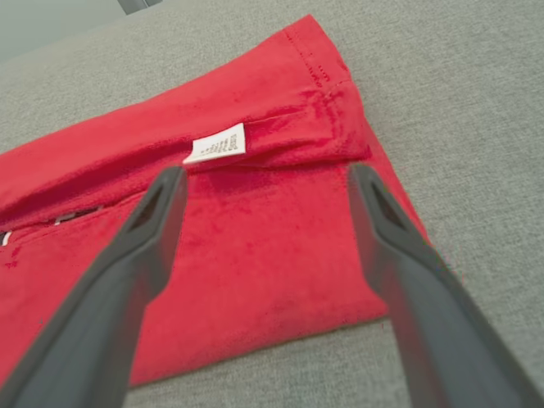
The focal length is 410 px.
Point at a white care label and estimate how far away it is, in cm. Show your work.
Pixel: (221, 145)
Edge pixels: (192, 147), (245, 137)
Apparent size = √((245 − 192)² + (147 − 137)²) = 54 px
Actual size ≈ 2.6 cm
Depth = focal length × actual size / apparent size = 410 × 2.6 / 54 = 19.7 cm
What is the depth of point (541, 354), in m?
0.125
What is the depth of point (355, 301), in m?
0.146
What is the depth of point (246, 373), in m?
0.147
